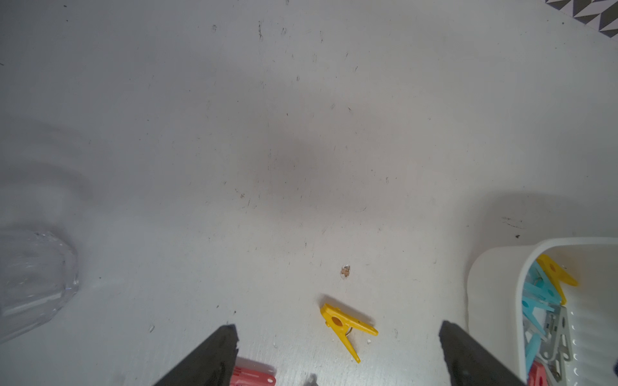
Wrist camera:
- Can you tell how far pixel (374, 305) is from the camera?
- 8.2 inches
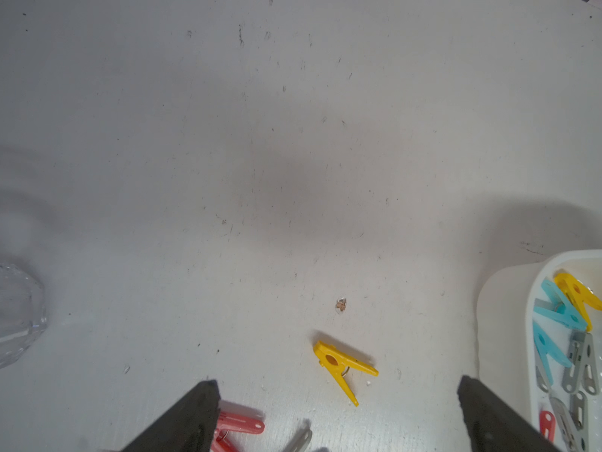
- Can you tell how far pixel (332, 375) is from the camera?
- 7.8 inches
